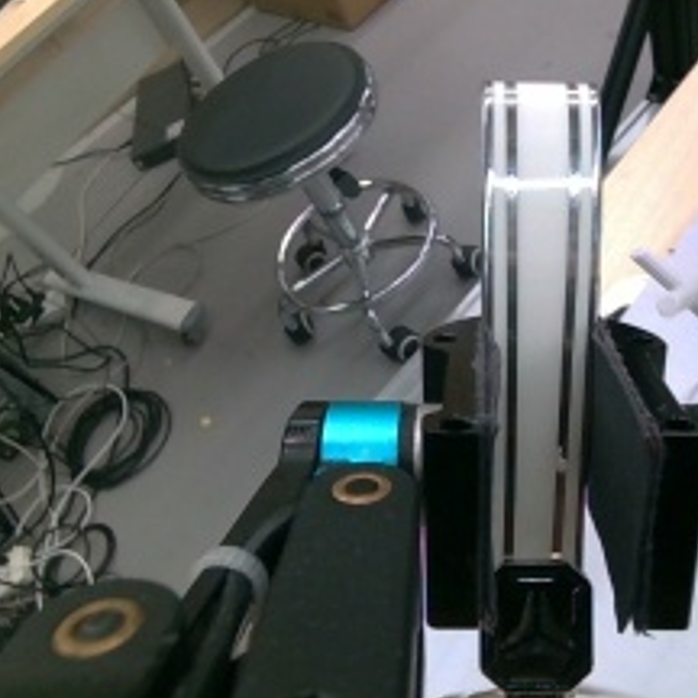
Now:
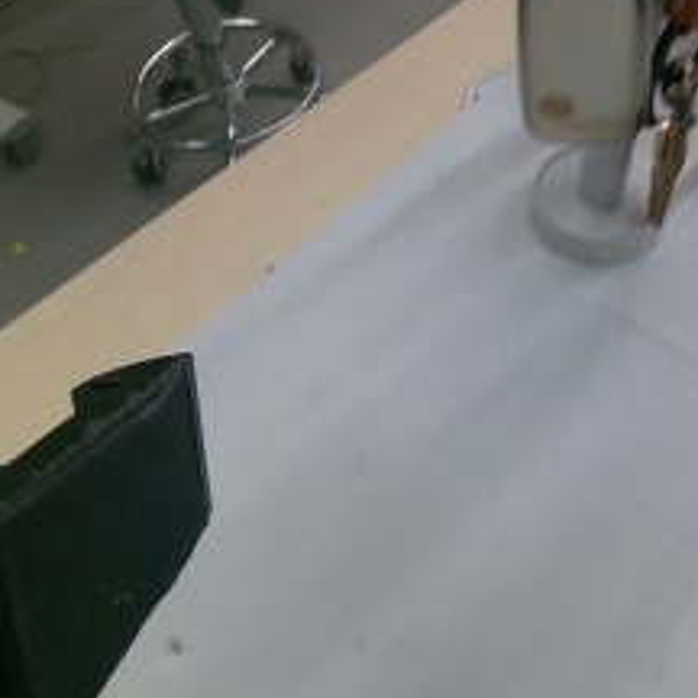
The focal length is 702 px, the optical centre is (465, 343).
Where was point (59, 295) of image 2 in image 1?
hidden
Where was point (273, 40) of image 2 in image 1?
[385, 194]
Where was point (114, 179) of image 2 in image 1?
[272, 344]
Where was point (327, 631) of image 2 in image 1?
out of view
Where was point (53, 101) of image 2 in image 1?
[211, 284]
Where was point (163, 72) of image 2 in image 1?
[297, 242]
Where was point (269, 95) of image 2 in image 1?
[391, 245]
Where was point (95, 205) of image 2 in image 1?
[261, 371]
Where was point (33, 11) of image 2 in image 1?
[182, 207]
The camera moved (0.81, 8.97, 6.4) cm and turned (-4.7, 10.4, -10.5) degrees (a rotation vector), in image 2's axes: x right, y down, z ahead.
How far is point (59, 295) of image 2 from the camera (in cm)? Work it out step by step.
Same point in image 1: hidden, so can't triangulate
Estimated depth ≈ 31.5 cm
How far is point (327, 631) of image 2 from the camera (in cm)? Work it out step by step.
Same point in image 1: out of view, so can't triangulate
Estimated depth ≈ 21.7 cm
